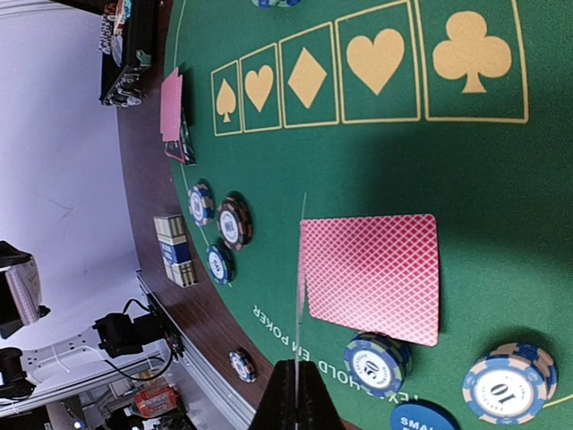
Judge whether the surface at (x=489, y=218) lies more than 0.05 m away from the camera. yes
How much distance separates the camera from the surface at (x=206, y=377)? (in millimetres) around 470 mm
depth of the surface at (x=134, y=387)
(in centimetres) around 88.5 cm
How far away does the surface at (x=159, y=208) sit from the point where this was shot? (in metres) around 0.427 m
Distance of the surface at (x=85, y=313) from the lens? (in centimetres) around 66.3 cm
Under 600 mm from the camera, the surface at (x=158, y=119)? yes
